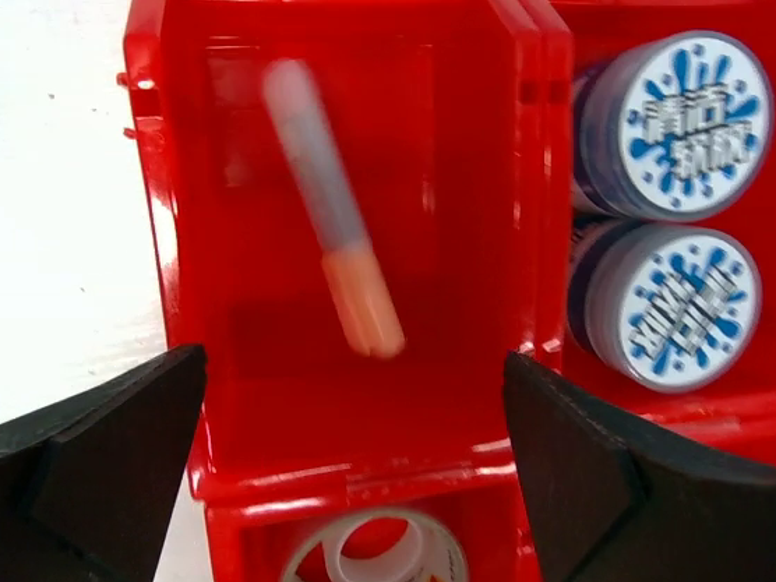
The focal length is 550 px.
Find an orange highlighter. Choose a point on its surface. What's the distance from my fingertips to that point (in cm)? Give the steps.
Where the fingertips would meet: at (350, 362), depth ≈ 14.9 cm
Orange highlighter: at (370, 324), depth ≈ 23.6 cm
Ahead = object depth − fingertip depth = 23.6 − 14.9 = 8.7 cm
Right of the fingertips ≈ 0.5 cm
Down from the fingertips ≈ -0.7 cm
Total distance = √(ahead² + right² + down²) = √(8.7² + 0.5² + (-0.7)²) = 8.7 cm
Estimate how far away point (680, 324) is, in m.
0.204
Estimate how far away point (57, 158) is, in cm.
21.4
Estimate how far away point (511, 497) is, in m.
0.204
